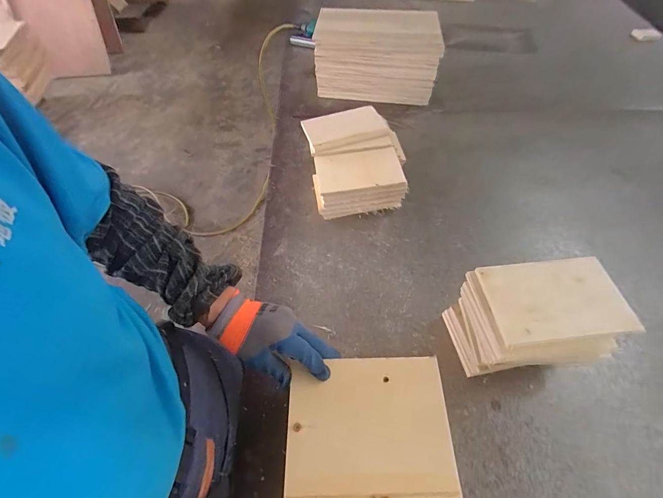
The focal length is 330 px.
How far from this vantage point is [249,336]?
0.431m

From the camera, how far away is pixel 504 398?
0.546 m

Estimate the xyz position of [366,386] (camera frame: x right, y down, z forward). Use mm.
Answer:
(48, 184, 446)

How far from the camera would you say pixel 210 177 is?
202.2 centimetres

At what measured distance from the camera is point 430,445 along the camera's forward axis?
0.407 metres

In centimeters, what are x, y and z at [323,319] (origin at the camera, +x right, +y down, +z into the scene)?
(-1.5, 13.5, 63.7)

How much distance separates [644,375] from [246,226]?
162.1 centimetres

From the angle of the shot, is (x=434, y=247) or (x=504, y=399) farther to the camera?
(x=434, y=247)

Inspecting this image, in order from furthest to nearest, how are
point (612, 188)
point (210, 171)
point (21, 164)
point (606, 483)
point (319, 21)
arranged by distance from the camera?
point (210, 171)
point (319, 21)
point (612, 188)
point (606, 483)
point (21, 164)

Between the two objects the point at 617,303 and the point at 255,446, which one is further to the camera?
the point at 255,446

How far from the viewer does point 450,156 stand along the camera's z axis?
936mm

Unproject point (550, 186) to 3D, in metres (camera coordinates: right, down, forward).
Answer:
(0.550, -0.157, 0.836)

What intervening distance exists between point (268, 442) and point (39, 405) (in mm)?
383

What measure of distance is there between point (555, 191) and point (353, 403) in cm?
73.6

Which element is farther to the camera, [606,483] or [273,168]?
[273,168]

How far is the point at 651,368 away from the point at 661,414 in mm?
74

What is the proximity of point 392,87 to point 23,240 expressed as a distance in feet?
3.277

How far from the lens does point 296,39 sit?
4.130 feet

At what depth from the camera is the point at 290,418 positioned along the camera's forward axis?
16.73 inches

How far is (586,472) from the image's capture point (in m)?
0.490

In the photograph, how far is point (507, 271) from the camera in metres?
0.488

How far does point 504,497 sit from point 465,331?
0.233 m

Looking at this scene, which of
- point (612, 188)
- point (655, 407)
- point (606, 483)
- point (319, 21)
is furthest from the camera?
point (319, 21)
